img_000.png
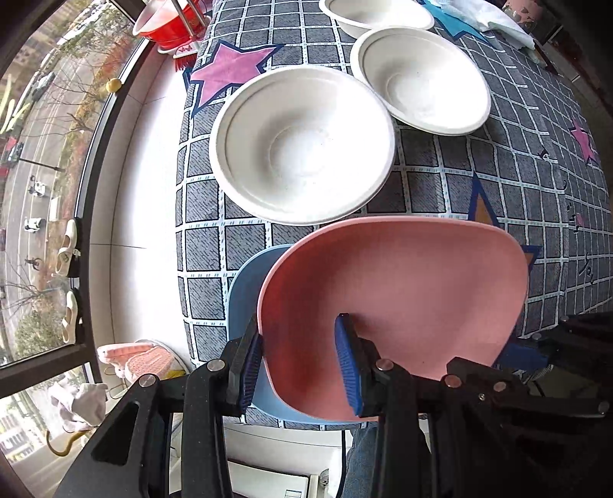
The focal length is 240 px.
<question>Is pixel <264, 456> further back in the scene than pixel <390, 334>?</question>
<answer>yep</answer>
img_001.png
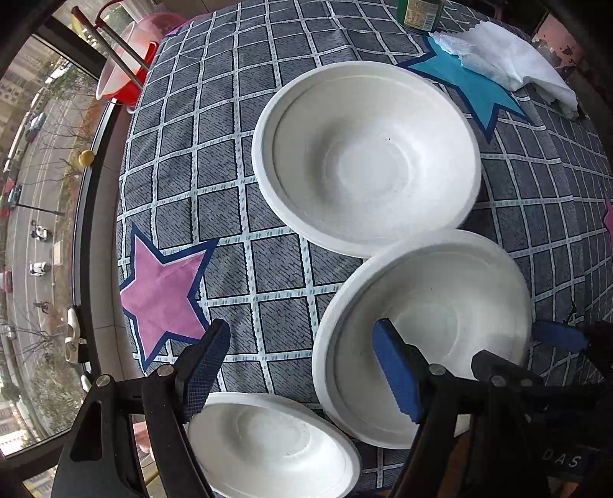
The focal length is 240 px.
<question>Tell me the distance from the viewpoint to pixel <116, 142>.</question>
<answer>Somewhere near 88.1 cm.</answer>
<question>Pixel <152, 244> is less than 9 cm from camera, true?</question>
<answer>nope</answer>
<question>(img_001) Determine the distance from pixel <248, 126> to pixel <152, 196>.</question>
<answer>Around 11.1 cm, point to point.</answer>
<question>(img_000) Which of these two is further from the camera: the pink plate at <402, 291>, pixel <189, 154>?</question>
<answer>I'd go with pixel <189, 154>.</answer>
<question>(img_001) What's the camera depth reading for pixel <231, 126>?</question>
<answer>About 18.1 cm.</answer>
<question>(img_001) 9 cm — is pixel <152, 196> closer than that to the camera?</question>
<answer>nope</answer>
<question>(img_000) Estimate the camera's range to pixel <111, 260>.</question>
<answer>The camera is 89.2 cm from pixel <111, 260>.</answer>
